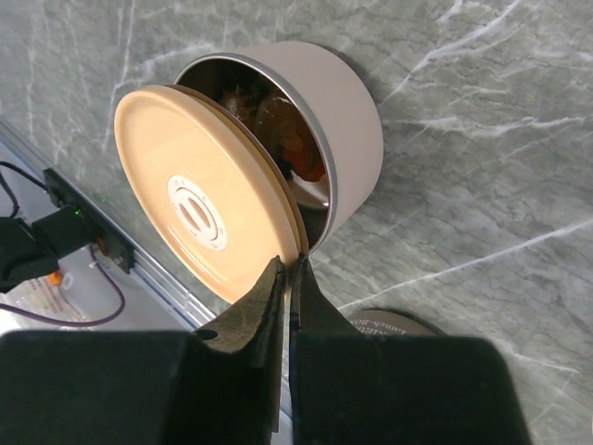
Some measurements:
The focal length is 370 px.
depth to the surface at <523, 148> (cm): 16.9
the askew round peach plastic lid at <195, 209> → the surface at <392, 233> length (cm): 12.7
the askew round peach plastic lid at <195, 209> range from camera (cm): 17.1
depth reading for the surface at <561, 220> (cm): 17.4
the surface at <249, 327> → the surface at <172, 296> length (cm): 46.8
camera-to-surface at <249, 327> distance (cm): 7.9
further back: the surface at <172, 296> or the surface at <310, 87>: surface at <172, 296>
